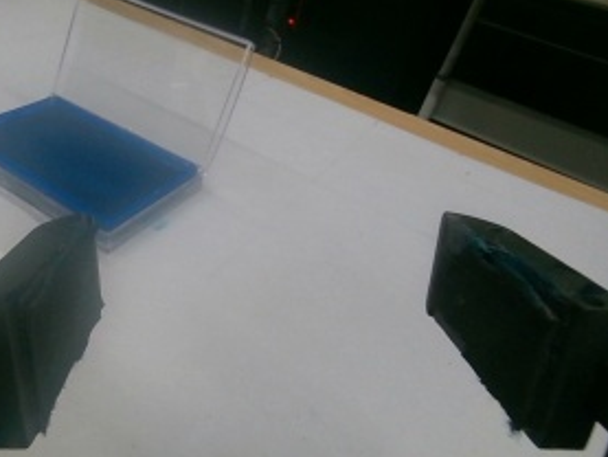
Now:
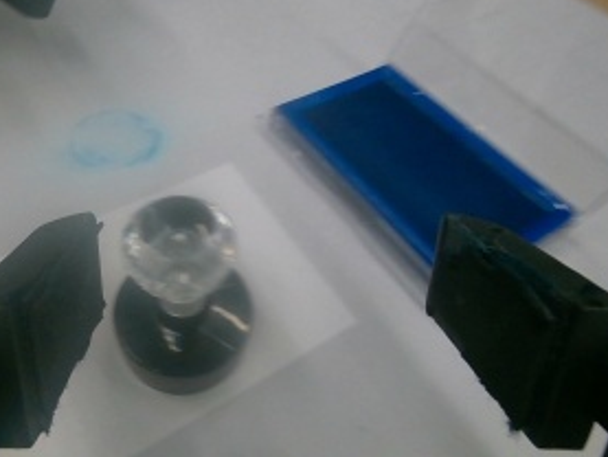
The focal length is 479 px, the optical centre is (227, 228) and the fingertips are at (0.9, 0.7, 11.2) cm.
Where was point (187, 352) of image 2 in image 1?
out of view
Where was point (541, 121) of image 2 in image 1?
[180, 122]
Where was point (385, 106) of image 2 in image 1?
[54, 125]
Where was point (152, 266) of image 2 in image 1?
out of view
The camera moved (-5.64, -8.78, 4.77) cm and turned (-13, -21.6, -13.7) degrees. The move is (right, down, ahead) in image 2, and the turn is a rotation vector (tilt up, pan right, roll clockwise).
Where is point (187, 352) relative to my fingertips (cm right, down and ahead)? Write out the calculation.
Match in image 1: out of view, so can't triangulate
Depth ≈ 17.3 cm
Right of the camera = (x − centre x) × depth / focal length = (187 − 227) × 17.3 / 479 = -1.4 cm
Down from the camera = (y − centre y) × depth / focal length = (352 − 228) × 17.3 / 479 = 4.5 cm
From the fingertips = (right, down, depth) − fingertips = (-1.4, 4.5, 17.3) − (0.9, 0.7, 11.2) = (-2.3, 3.8, 6.1) cm
Between the fingers? no
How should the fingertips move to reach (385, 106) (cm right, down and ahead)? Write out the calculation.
Match in image 1: (54, 125)
Lens distortion: small
Without the rotation = (54, 125) rotated by (13, 21.6, 13.7) degrees = (278, -7)
Parallax in y = -7 − 106 = -113 px
Pixels from centre = -7 − 228 = -235 px
Depth = (focal length × move down − pixels from centre × move ahead) / parallax = (479 × (-8.78) − (-235) × 4.77) / (-113) = (-4205.62 − (-1120.95)) / (-113) = -3084.67 / (-113) = 27.3 cm
Right of the camera = (x − centre x) × depth / focal length = (385 − 227) × 27.3 / 479 = 9.0 cm
Down from the camera = (y − centre y) × depth / focal length = (106 − 228) × 27.3 / 479 = -7.0 cm
From the fingertips = (right, down, depth) − fingertips = (9.0, -7.0, 27.3) − (0.9, 0.7, 11.2) = (8.1, -7.7, 16.1) cm
Between the fingers? no
